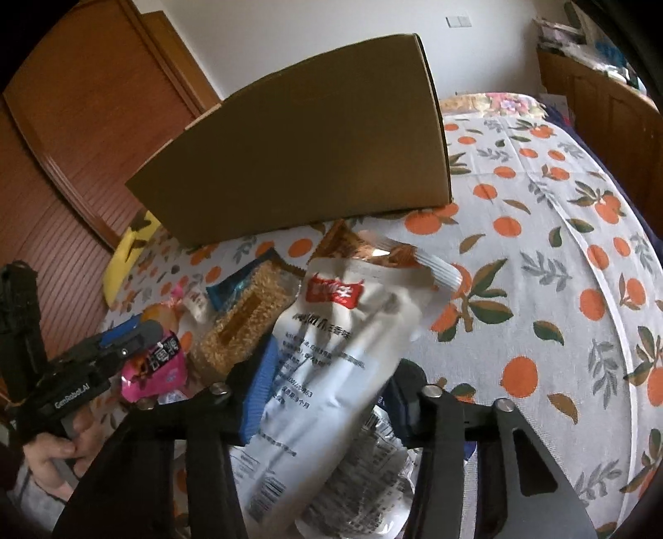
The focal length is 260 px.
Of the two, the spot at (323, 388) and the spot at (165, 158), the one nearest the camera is the spot at (323, 388).
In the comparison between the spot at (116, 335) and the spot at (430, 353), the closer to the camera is the spot at (430, 353).
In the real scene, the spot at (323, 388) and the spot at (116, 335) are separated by 20.3cm, point to point.
